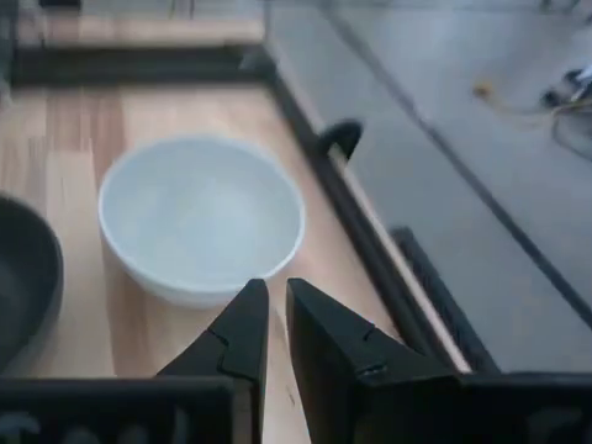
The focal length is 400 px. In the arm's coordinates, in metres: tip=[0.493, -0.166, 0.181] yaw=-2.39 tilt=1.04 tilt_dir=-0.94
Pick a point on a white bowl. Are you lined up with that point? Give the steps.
White bowl: at (202, 220)
Where the gripper would land if it went straight down: (194, 436)
Error right in the image ≈ -0.005 m
Error up in the image ≈ 0.180 m
Image right, in the arm's axes = (cos(yaw), sin(yaw)) = (cos(-2.39), sin(-2.39)) = (-0.731, -0.683)
Image up, in the arm's axes = (-sin(yaw), cos(yaw)) = (0.683, -0.731)
Move = error right × image right + error up × image up = -0.005 × (-0.731, -0.683) + 0.180 × (0.683, -0.731) = (0.127, -0.128) m
Target = tip + move = (0.493, -0.166) + (0.127, -0.128) = (0.620, -0.294) m
Distance to move = √(0.127² + (-0.128)²) = 0.180 m
Lined up (within 0.02 m)? 0.180 ≥ 0.02, so no
